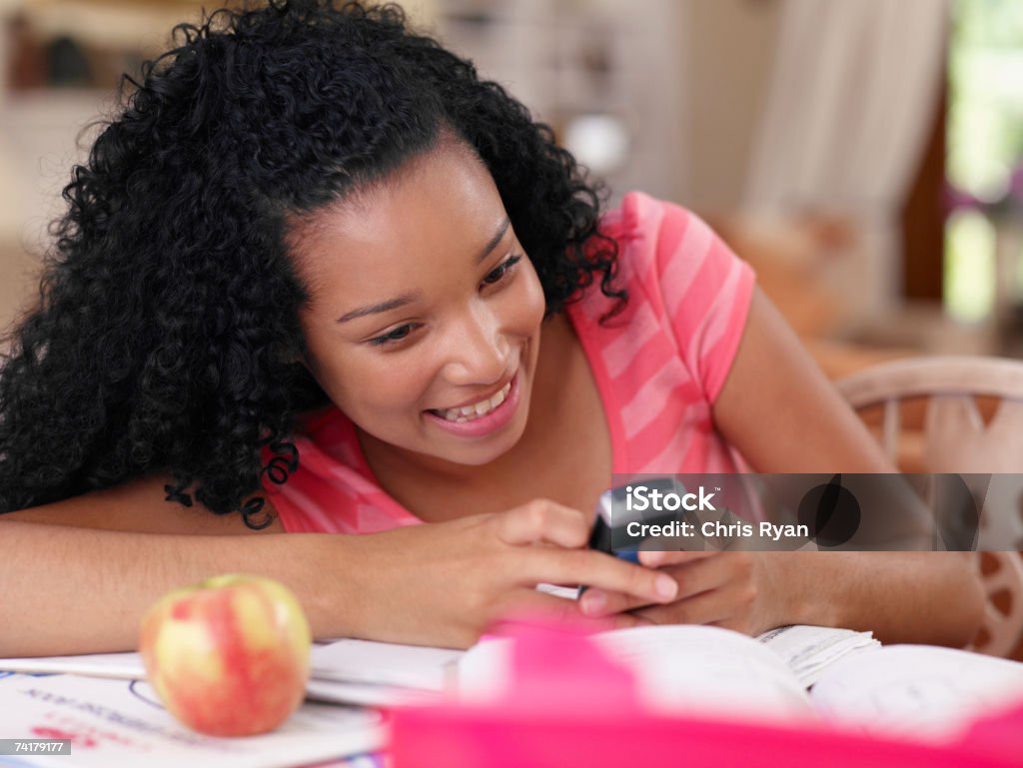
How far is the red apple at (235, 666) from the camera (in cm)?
62.8
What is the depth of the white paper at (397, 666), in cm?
74.3
